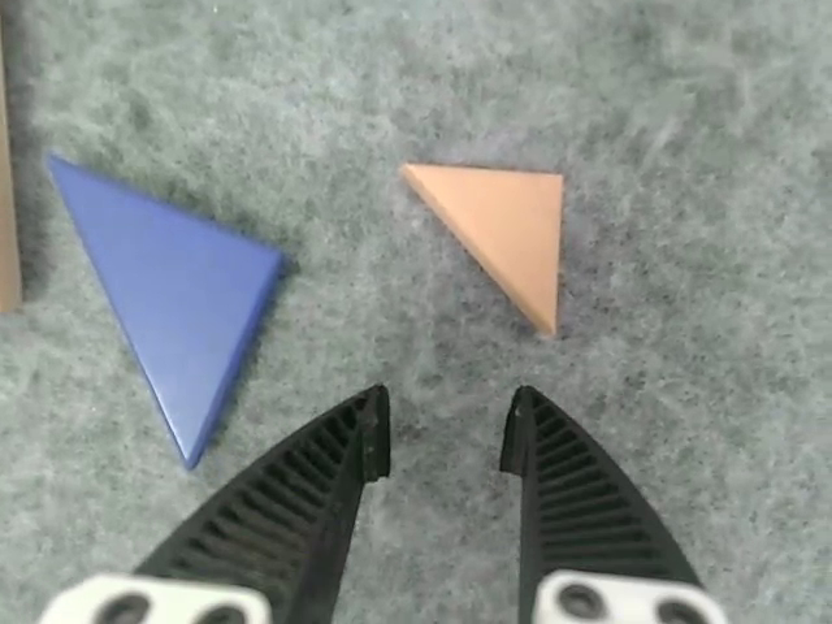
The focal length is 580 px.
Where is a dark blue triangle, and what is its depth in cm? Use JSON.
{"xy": [176, 291], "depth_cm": 11.4}
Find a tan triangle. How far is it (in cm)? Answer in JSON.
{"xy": [502, 234], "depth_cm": 12.2}
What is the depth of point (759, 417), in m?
0.141
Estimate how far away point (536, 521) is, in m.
0.091
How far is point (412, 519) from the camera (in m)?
0.131
